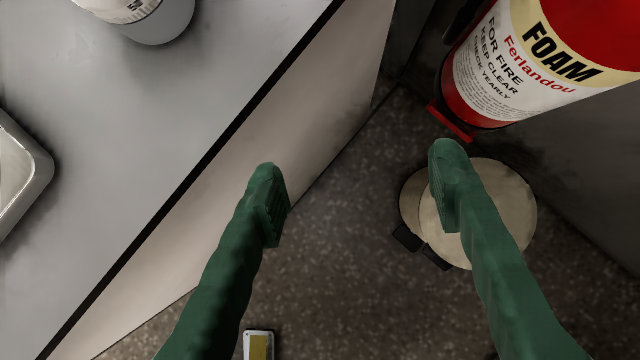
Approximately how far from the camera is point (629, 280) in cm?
101.7

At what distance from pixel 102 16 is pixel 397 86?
3.261 ft

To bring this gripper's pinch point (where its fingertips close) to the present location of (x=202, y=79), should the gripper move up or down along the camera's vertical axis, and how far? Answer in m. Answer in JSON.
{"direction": "up", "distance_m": 0.072}

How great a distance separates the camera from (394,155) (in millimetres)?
1086

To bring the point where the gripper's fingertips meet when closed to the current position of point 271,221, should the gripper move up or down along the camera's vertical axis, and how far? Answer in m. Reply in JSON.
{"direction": "down", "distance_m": 0.019}

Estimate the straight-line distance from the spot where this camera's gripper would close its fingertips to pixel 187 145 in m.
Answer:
0.131

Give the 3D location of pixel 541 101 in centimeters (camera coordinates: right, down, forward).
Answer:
(22.6, -8.0, 33.2)

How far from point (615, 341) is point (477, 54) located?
1194 millimetres

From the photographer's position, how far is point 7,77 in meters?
0.249

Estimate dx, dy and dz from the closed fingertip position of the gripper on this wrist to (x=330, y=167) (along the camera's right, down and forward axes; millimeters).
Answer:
(17, -42, 931)

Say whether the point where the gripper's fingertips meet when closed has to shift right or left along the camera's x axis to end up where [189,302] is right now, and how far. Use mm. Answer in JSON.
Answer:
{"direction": "left", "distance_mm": 59}

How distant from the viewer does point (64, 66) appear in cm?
24.4

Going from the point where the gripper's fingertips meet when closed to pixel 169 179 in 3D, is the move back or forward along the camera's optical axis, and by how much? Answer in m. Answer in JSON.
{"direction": "forward", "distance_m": 0.061}

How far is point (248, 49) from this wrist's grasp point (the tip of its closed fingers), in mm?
128

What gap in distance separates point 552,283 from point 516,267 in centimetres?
121.1

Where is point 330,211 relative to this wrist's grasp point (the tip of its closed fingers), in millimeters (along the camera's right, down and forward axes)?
(17, 107, 931)

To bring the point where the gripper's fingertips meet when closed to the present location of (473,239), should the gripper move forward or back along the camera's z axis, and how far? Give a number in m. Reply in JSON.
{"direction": "back", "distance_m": 0.069}

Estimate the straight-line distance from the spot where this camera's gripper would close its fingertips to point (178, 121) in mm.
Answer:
142

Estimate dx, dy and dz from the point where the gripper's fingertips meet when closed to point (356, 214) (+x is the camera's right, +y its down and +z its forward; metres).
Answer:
(0.104, 0.117, 0.923)

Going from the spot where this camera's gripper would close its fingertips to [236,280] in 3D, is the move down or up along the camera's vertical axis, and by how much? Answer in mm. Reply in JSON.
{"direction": "down", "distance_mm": 36}
